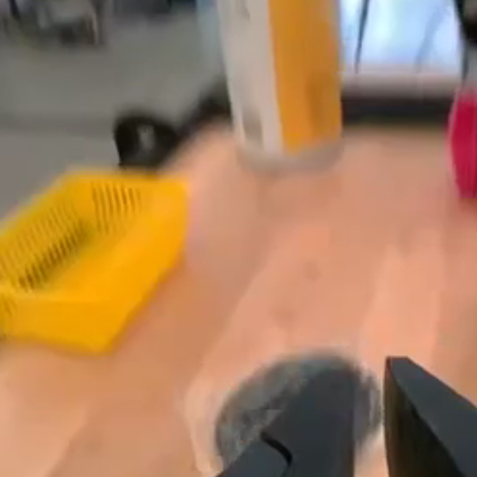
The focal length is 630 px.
estimated width of the yellow tray at (58, 276)	15.9 centimeters
the yellow tray at (58, 276) distance to camera	48.4 centimeters
